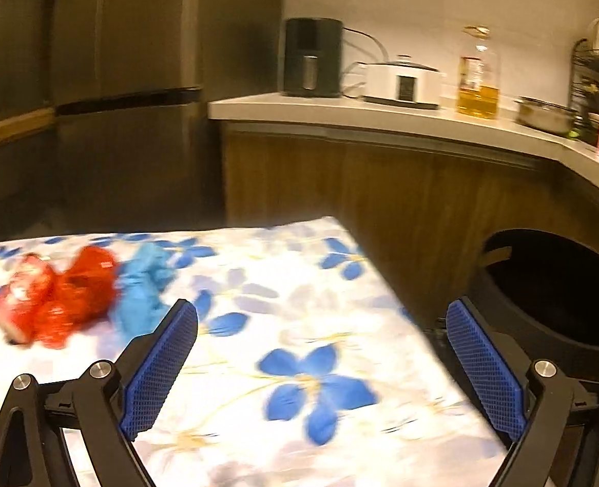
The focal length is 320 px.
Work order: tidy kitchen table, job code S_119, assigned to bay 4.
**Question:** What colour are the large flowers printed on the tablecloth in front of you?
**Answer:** The large flowers on the tablecloth are blue.

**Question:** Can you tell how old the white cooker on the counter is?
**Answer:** No, its age can't be seen.

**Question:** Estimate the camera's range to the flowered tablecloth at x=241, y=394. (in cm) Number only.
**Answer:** 22

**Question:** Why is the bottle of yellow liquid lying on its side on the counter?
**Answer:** It isn't; it's standing upright.

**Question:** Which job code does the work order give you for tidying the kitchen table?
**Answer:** S_119

